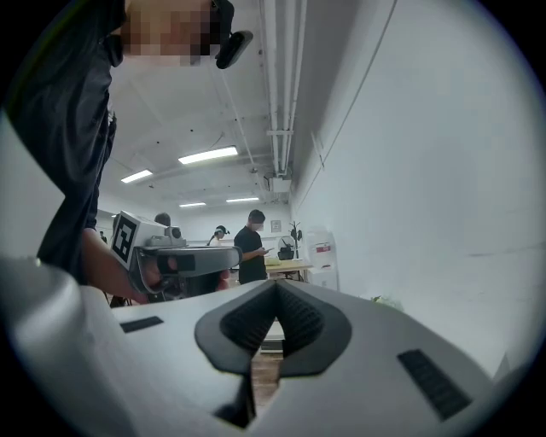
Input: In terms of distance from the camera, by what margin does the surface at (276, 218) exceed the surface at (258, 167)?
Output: about 196 cm
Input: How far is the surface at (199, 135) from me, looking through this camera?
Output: about 245 cm
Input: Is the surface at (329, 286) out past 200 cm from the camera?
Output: no
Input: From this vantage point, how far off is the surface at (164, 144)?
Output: about 244 cm
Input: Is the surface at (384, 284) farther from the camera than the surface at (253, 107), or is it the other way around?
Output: the surface at (253, 107)
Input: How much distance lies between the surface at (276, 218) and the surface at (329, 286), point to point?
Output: about 442 cm
